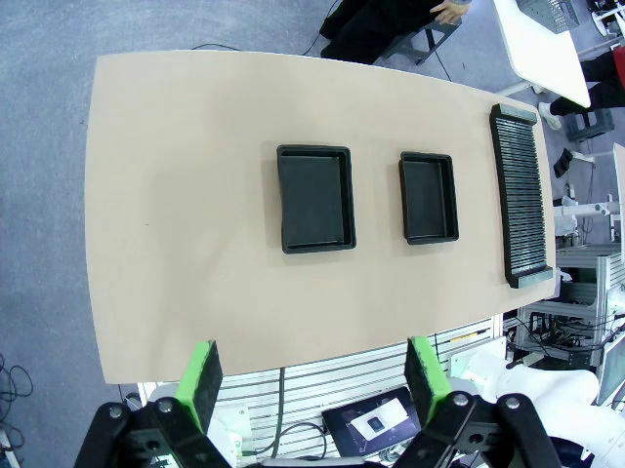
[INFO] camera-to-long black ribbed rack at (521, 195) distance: 32.4 inches.
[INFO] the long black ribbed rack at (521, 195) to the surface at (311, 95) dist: 24.1 inches.
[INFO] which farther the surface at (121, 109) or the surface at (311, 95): The surface at (311, 95).
